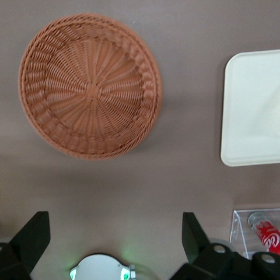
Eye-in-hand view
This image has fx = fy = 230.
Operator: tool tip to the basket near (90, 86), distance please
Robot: around 38.7 cm
